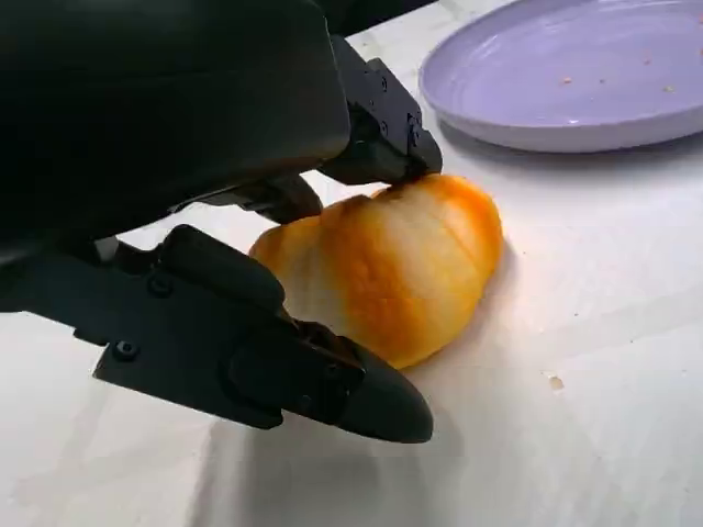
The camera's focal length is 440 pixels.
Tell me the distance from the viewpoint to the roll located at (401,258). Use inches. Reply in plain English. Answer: The roll located at (401,258) is at a depth of 5.4 in.
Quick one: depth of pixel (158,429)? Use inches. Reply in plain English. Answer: The estimated depth of pixel (158,429) from the camera is 6.9 in.
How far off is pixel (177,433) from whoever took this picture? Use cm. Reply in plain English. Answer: The z-distance from the camera to pixel (177,433) is 17.0 cm.
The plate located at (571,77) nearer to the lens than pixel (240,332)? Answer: no
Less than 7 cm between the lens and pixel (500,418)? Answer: no
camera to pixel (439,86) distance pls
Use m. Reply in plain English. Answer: The range from the camera to pixel (439,86) is 0.277 m.
